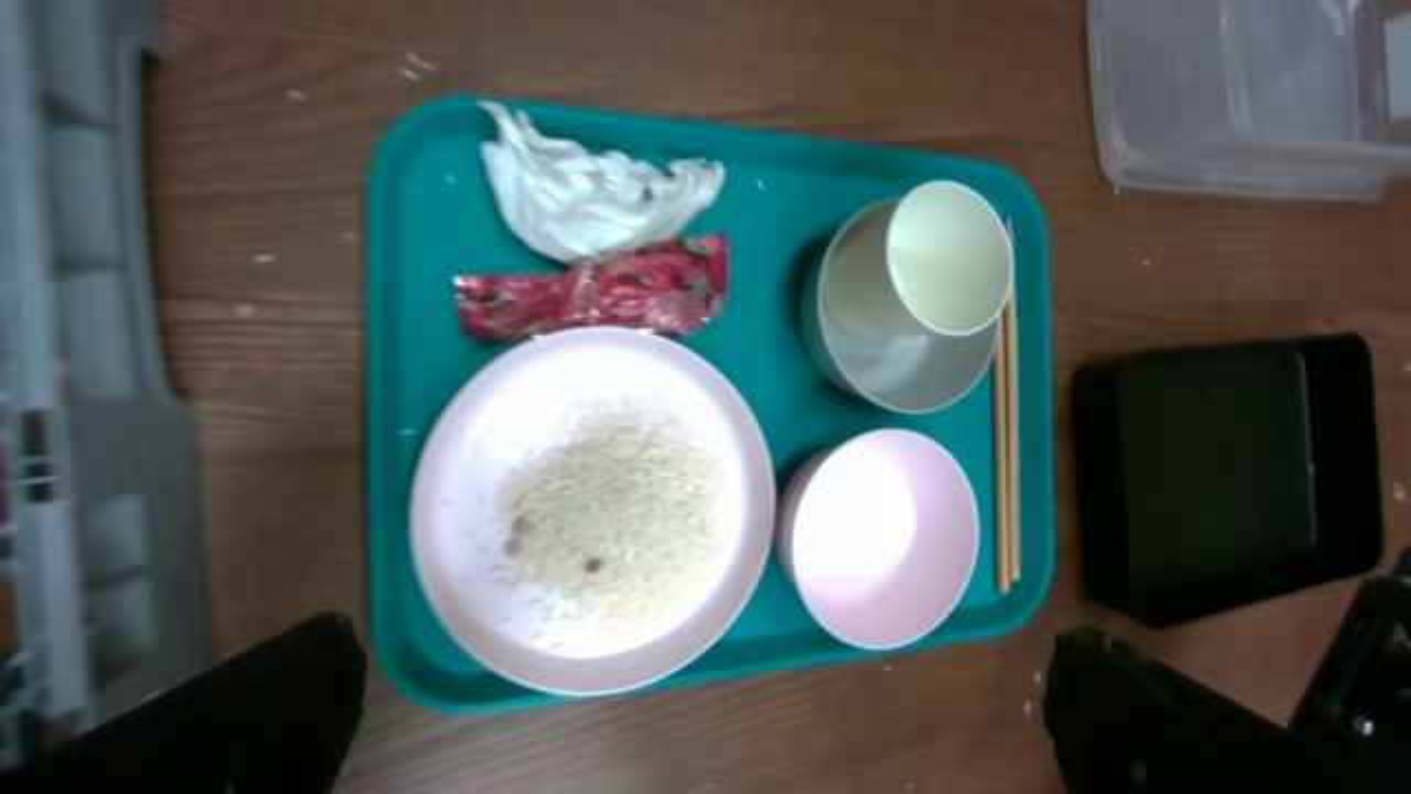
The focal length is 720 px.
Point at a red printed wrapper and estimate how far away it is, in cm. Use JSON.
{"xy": [649, 287], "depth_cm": 37.0}
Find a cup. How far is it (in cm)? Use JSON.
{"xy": [918, 279], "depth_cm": 35.2}
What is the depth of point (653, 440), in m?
0.386
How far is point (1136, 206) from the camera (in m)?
0.526
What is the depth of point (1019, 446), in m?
0.480
